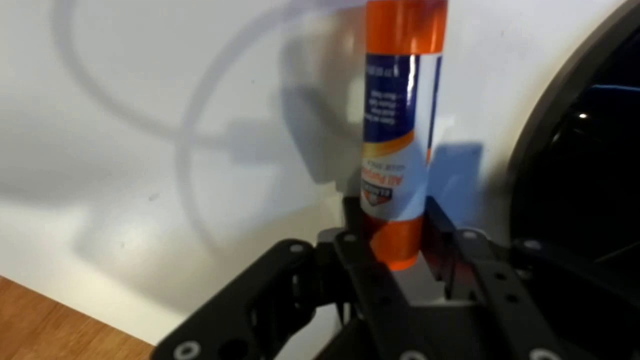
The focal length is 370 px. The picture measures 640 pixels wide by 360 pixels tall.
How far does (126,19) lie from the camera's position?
123 millimetres

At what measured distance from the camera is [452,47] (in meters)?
0.150

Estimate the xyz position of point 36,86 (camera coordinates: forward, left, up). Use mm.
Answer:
(127, 99, 33)

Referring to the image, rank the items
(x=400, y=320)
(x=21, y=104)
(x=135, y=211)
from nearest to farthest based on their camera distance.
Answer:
1. (x=400, y=320)
2. (x=21, y=104)
3. (x=135, y=211)

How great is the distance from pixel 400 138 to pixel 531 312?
0.068 meters

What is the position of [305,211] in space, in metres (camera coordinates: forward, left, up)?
(0.169, 0.008, -0.014)

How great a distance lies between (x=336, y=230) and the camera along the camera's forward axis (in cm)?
15.8

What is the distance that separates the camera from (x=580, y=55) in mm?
161

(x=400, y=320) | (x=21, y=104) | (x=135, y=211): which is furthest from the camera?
(x=135, y=211)

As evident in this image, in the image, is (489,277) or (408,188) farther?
(408,188)

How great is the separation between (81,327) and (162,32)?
141 mm

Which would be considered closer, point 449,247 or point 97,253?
point 449,247

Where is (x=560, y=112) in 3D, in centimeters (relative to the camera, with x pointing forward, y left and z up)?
(15.9, -10.3, 3.0)

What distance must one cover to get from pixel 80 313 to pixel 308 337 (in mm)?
114

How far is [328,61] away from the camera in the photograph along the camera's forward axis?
0.142 metres

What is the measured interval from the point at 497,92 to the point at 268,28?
0.337 ft

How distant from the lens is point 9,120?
13.0 cm

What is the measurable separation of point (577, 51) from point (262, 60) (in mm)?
137

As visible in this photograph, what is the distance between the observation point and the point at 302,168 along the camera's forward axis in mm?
159

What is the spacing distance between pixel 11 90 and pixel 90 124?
25mm

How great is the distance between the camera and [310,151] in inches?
6.16

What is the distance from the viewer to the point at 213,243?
0.168 metres

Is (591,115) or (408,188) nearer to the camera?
(408,188)
